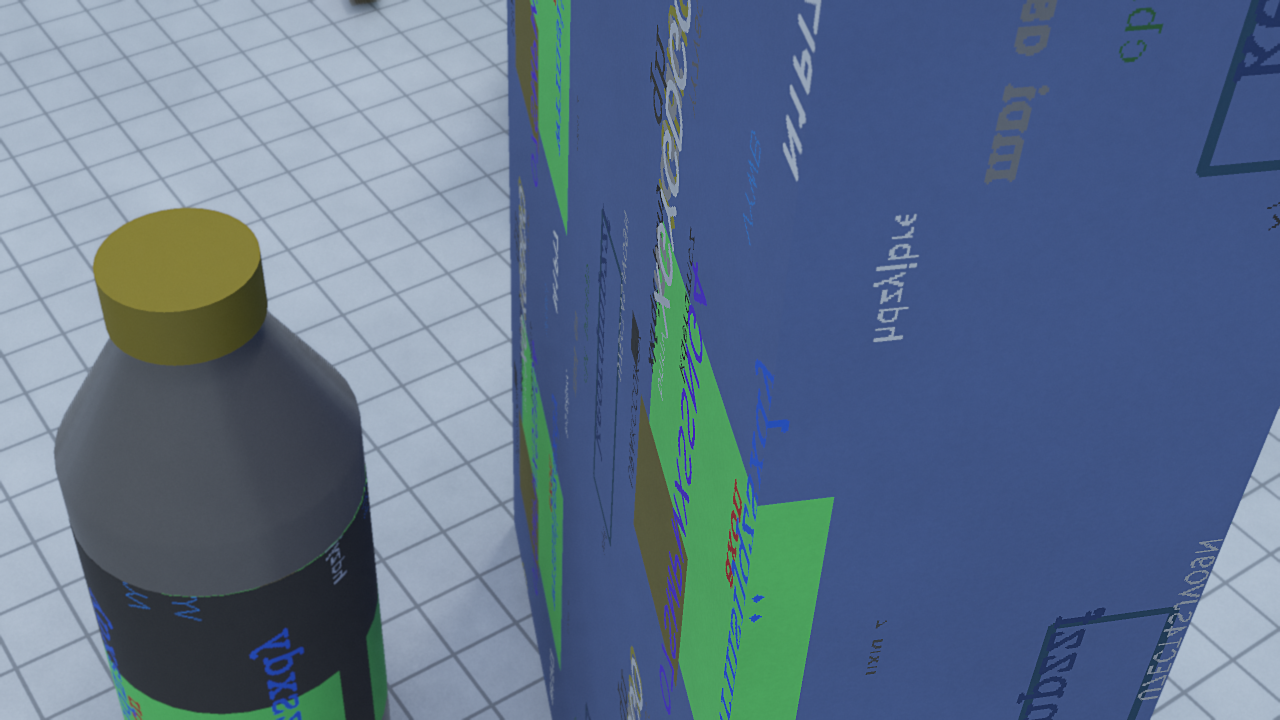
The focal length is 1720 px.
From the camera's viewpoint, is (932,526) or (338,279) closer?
(932,526)

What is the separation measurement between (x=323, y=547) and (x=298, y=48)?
0.34 m

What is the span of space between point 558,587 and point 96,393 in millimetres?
108

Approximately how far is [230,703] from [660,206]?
0.19 metres

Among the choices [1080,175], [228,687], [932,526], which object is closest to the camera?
[1080,175]

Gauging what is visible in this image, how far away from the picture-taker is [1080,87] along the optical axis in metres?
0.15

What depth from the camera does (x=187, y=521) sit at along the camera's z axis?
32.3cm

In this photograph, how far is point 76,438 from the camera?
33.1 centimetres

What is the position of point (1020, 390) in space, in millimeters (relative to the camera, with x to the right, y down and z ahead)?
(39, 3, 177)

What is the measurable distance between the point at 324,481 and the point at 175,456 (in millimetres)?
30

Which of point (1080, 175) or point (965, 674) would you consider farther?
point (965, 674)

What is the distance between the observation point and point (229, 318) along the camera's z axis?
311 mm

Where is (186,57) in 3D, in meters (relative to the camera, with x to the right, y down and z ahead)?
(-0.165, -0.110, 0.627)

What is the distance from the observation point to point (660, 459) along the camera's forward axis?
0.23m

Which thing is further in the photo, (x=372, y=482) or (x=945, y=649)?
(x=372, y=482)

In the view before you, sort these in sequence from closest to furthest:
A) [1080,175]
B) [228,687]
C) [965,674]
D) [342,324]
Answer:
[1080,175], [965,674], [228,687], [342,324]

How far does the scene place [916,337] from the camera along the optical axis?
0.552 feet

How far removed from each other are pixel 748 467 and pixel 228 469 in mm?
165

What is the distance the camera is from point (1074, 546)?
197mm

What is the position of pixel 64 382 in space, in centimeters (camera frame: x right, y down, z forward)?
(-16.8, 0.7, 50.2)

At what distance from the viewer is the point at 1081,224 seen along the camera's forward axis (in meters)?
0.16

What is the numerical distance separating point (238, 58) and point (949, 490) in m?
0.49

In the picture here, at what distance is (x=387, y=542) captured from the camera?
463 millimetres
